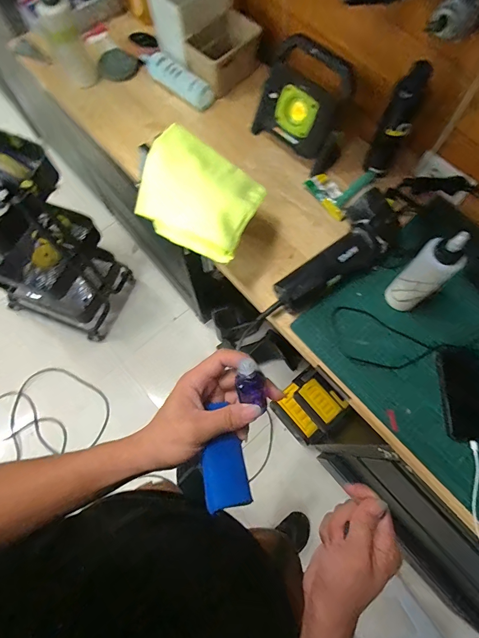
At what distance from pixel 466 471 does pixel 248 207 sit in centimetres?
55.7

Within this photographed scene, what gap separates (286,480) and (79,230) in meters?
1.183

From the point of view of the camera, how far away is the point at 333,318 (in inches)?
26.27

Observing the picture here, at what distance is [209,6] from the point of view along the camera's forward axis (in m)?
0.766

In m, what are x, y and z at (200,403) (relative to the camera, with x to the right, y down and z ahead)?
(-0.039, 0.082, 0.344)

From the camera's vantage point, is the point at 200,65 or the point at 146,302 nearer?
the point at 200,65

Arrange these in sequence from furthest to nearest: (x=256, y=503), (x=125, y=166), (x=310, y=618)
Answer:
(x=256, y=503)
(x=125, y=166)
(x=310, y=618)

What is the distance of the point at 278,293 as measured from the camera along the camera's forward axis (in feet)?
2.142

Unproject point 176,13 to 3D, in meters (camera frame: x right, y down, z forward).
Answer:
(-0.129, -0.624, 0.719)

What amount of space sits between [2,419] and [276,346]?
1.196 m

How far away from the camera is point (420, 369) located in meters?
0.633

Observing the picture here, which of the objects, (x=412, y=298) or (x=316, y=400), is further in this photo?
(x=316, y=400)

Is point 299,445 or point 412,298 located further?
point 299,445

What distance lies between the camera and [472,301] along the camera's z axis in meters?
0.648

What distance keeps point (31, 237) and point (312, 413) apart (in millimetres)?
1163

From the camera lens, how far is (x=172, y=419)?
13.32 inches

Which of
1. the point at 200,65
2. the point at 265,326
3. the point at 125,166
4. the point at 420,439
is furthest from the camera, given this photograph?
the point at 265,326

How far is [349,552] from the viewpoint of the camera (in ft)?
1.140

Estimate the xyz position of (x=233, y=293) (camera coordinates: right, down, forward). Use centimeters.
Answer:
(-2.0, -9.0, 125.0)

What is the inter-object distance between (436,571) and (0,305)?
1.890 metres

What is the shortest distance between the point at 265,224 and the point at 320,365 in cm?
30.3

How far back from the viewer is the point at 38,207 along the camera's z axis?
36.40 inches

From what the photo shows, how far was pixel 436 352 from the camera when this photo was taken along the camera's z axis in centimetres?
63.6
